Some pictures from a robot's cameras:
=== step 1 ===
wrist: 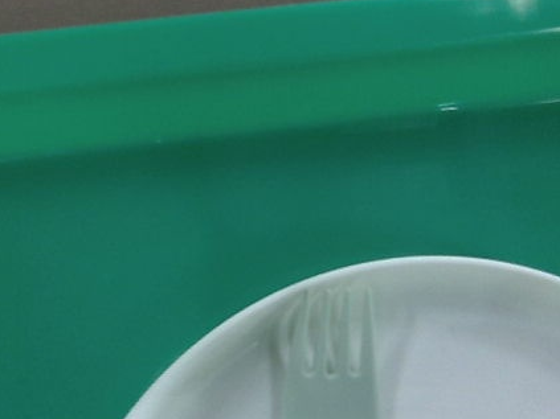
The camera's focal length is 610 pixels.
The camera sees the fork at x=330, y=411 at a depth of 16.1 cm.
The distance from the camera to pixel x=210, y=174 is 17.3 cm.
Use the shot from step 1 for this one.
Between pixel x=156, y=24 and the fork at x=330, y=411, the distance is 10.7 cm.
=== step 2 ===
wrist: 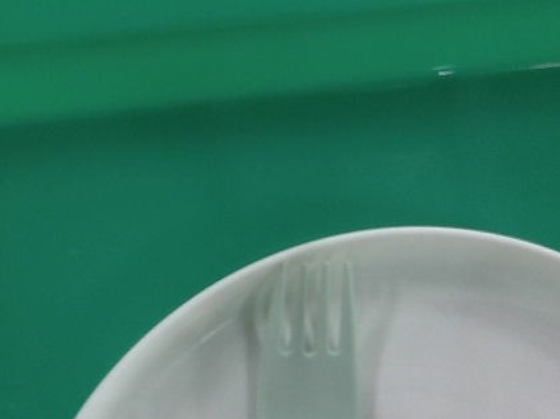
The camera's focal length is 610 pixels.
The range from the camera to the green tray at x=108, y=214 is 16.2 cm.
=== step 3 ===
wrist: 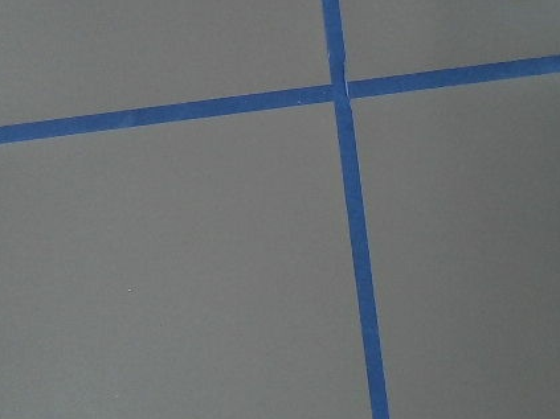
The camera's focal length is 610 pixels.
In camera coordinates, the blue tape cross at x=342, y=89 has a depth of 35.9 cm.
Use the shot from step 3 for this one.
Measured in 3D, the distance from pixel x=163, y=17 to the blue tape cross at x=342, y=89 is 11.2 cm.
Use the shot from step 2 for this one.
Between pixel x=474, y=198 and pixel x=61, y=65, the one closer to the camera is pixel x=61, y=65.
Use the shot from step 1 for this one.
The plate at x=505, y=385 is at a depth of 16.7 cm.
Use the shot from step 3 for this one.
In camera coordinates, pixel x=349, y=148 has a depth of 36.1 cm.
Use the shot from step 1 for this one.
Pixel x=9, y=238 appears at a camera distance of 16.8 cm.
